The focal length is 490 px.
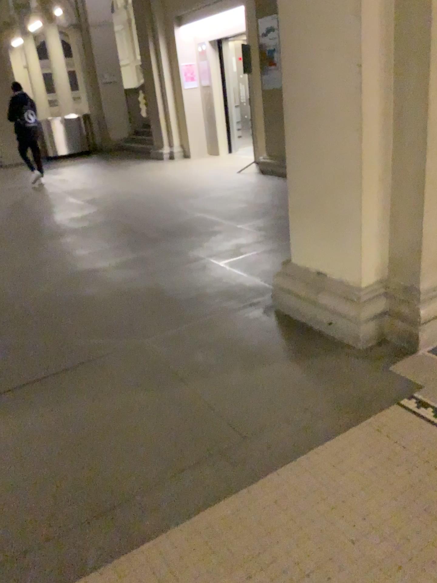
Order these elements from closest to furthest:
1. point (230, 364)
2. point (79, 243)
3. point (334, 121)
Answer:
point (334, 121) → point (230, 364) → point (79, 243)

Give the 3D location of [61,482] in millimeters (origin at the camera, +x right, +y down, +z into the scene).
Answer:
(-576, 730, 1805)

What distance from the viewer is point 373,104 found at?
2.15 meters

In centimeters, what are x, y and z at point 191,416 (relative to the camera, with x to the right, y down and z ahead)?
(-11, 56, 210)

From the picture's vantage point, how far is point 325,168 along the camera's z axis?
241 centimetres

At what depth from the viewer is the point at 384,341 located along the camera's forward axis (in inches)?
96.8

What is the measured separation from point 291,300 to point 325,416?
93 cm

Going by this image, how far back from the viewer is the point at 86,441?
201 cm

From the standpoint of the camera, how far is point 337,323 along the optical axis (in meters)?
2.53

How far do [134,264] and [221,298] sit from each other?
1.14 meters

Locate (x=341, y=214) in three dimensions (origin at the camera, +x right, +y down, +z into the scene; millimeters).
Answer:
(608, -348, 2398)

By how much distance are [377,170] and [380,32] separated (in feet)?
1.90

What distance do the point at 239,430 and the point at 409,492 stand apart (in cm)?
67

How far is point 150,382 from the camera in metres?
2.38

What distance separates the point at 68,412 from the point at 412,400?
4.88 feet

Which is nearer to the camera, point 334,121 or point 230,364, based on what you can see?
point 334,121

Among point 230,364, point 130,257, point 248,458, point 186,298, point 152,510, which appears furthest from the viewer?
point 130,257

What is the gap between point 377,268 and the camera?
2.46m

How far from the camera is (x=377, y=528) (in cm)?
146

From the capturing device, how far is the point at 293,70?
2406 millimetres

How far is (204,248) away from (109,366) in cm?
190

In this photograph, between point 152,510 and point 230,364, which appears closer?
point 152,510

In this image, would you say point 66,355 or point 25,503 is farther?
point 66,355
